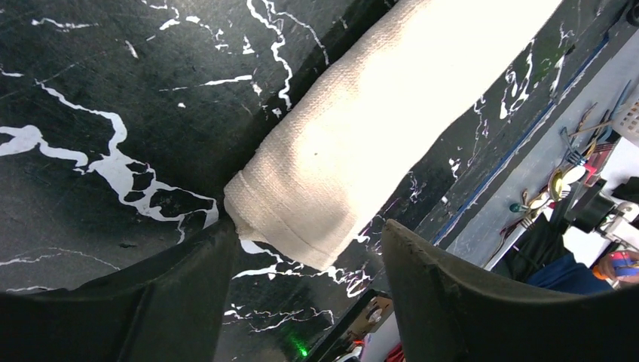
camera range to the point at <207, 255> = 10.5 cm
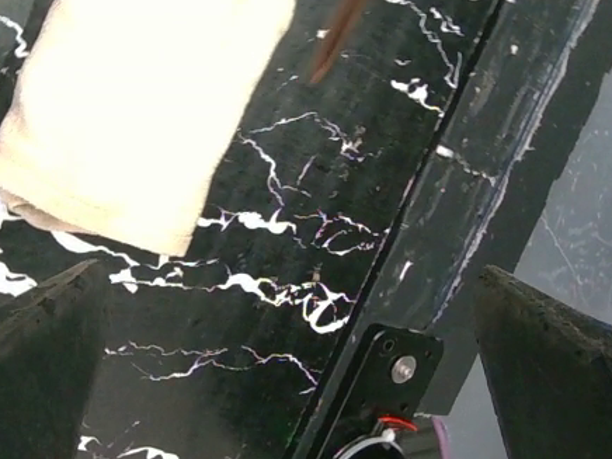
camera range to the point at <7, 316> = 10.4 cm
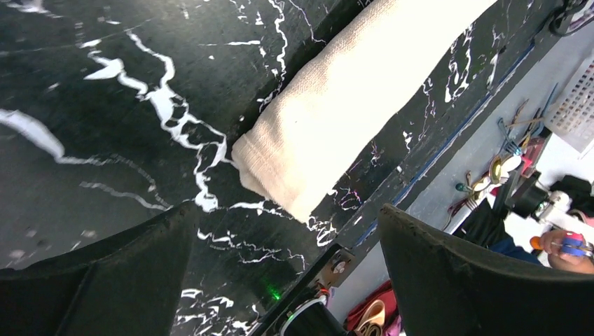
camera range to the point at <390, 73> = 18.4 cm
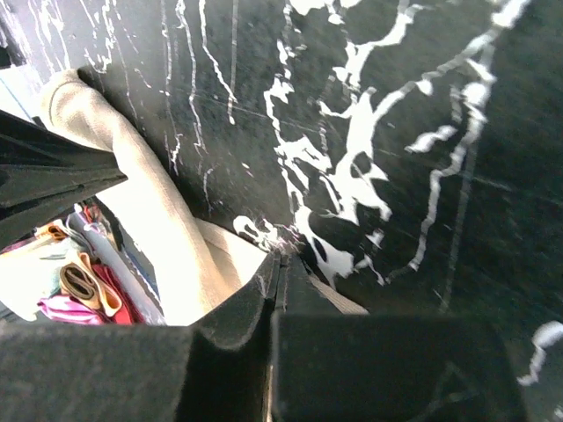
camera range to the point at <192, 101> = 15.5 cm
